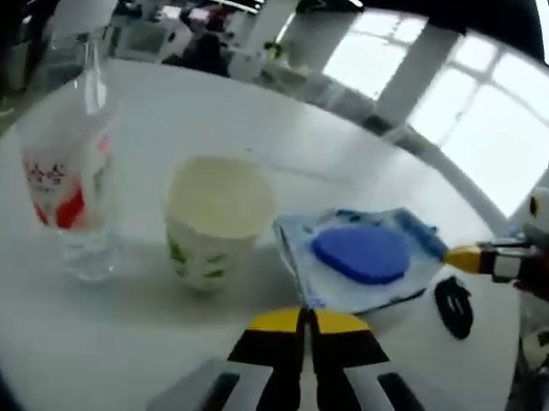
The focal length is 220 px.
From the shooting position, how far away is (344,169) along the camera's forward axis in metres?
0.470

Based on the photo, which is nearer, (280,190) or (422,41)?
(280,190)

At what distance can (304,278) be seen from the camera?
0.479 ft

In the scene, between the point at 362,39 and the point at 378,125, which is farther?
the point at 362,39

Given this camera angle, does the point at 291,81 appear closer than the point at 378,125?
No

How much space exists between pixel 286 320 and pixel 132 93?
509 millimetres

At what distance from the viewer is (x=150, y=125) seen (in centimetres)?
30.1

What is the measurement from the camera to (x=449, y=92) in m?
1.751

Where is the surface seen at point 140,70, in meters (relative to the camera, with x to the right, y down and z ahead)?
(-0.433, -0.413, 0.505)

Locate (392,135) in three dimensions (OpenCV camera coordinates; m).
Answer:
(0.711, -0.442, 1.193)

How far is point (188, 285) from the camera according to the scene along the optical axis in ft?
0.486

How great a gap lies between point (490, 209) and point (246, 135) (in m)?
2.326

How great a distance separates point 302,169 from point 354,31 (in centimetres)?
436.0

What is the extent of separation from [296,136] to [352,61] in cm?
372.3

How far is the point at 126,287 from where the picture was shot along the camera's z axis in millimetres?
130

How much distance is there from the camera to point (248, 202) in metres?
0.138

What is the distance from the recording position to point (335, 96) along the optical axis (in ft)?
6.971
